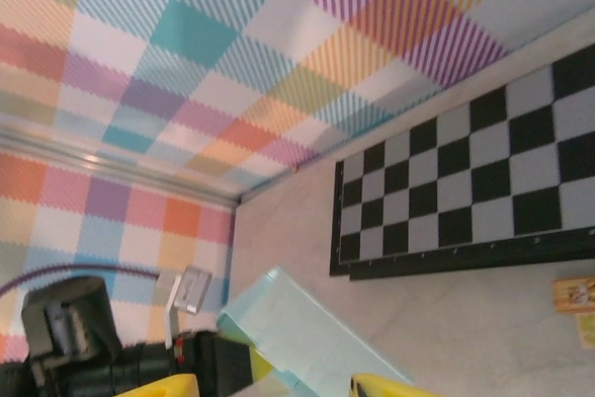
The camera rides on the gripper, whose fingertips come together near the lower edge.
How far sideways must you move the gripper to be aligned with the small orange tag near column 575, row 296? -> right 26.1 cm
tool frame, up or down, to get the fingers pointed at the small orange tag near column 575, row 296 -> down
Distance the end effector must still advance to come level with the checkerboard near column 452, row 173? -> 35.5 cm
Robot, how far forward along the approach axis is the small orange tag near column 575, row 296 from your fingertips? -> 21.6 cm
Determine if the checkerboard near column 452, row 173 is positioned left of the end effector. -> no
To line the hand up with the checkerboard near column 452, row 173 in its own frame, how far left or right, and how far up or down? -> right 20.0 cm and down 4.9 cm
